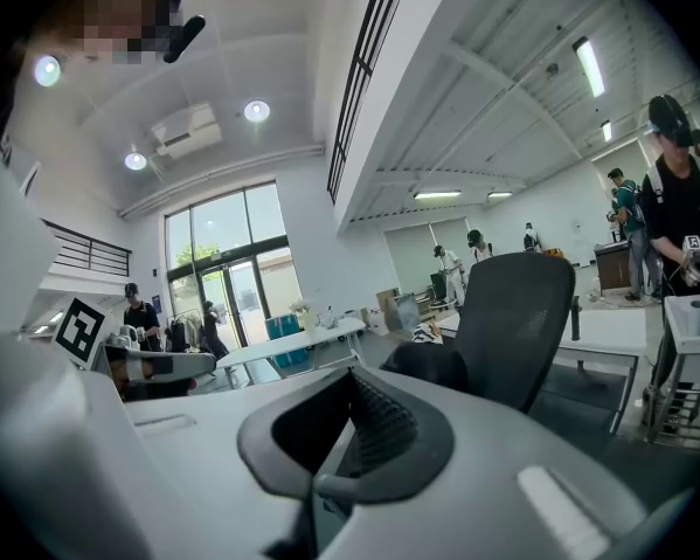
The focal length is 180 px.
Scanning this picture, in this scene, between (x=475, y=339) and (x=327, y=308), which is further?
(x=327, y=308)

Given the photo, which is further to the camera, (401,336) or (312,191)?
(312,191)

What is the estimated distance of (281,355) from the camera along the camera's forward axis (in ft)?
9.23

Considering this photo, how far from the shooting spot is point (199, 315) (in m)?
3.62

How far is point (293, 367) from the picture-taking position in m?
2.71

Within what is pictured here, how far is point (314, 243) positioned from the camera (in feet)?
13.66

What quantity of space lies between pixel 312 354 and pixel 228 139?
208.72 inches

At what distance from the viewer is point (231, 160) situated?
3350mm

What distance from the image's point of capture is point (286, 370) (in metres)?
2.67

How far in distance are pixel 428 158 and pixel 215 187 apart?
191.37 inches

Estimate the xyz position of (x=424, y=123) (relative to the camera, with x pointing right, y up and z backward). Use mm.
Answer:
(887, 1857, -1594)

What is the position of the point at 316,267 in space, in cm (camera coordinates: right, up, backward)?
(-80.2, 30.5, -411.6)

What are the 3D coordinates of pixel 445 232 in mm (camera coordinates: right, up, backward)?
(2883, 1446, -4848)

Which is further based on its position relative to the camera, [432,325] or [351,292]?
[351,292]

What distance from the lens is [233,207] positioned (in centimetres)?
403.5

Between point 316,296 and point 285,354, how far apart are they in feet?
5.11

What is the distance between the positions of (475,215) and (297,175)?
212.66 inches

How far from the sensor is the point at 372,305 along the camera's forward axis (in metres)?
4.23

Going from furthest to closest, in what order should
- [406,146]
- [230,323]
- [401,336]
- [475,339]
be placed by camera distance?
[230,323]
[401,336]
[406,146]
[475,339]

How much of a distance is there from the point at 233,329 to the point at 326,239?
3.23 meters

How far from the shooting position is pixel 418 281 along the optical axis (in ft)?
14.96

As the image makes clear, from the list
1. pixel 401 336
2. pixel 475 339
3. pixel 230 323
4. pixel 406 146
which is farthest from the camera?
pixel 230 323

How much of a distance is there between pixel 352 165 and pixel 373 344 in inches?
112.28
